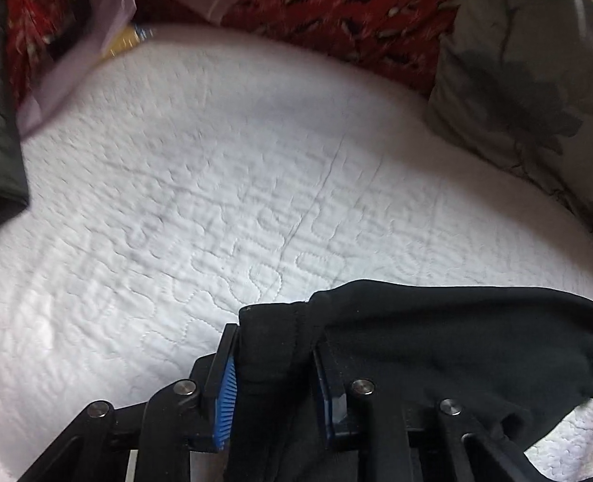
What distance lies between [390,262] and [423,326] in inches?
3.11

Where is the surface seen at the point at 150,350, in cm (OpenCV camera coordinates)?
(-9.5, 7.1, 16.5)

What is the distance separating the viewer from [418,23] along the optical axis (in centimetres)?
26.6

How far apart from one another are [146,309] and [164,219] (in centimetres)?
7.1

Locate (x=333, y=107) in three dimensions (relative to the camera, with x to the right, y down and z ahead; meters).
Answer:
(0.040, -0.138, 0.281)

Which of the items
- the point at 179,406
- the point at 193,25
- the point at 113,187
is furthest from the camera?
the point at 193,25

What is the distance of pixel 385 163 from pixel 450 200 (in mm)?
70

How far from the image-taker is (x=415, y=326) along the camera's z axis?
0.137 metres

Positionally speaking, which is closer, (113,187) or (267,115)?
(113,187)

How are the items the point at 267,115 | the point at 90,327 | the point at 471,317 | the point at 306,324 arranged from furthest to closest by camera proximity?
the point at 267,115, the point at 90,327, the point at 471,317, the point at 306,324

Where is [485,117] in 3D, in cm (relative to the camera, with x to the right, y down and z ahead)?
(21.1, -13.8, 25.4)

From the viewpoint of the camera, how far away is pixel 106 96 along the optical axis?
271 mm

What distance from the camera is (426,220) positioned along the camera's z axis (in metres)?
0.230

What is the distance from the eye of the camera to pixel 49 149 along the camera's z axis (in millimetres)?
238

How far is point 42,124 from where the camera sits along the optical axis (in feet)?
0.832

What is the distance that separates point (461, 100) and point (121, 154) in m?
0.356

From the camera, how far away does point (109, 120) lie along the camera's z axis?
0.836ft

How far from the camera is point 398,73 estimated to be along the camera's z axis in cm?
34.5

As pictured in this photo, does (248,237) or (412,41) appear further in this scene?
(412,41)

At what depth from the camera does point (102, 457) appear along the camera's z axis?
41 millimetres

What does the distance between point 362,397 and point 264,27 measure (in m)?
0.450

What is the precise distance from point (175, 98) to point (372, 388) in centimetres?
31.7
